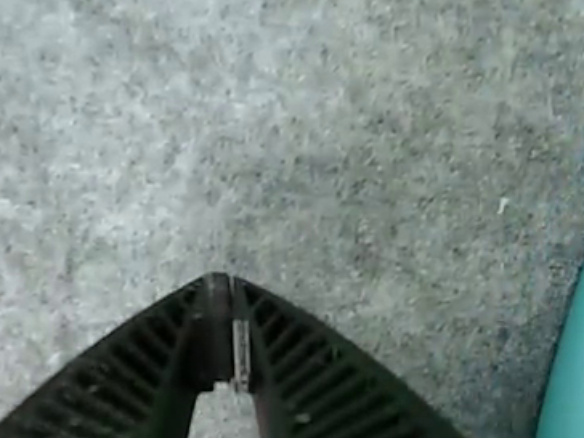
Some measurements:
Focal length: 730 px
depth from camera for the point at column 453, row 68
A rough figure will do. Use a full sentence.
The range from the camera to the point at column 453, row 68 is 148 millimetres.
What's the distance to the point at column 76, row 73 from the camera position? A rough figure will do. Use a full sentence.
In this image, the depth of the point at column 76, row 73 is roughly 135 millimetres.
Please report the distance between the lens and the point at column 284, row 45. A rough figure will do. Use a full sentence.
The estimated depth of the point at column 284, row 45 from the camera is 141 millimetres.
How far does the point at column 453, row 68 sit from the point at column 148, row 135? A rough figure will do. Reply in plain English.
Straight-line distance, the point at column 148, row 135 to the point at column 453, row 68: 63 millimetres.
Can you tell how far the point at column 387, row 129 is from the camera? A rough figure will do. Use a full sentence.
Looking through the camera, the point at column 387, row 129 is about 147 millimetres away.
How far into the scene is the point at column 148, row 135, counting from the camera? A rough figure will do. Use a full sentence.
The point at column 148, row 135 has a depth from the camera of 139 millimetres.
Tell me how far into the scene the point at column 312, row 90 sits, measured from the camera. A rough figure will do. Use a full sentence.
From the lens, the point at column 312, row 90 is about 143 millimetres away.
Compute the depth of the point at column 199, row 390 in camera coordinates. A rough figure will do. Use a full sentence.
The z-distance from the camera to the point at column 199, row 390 is 119 millimetres.
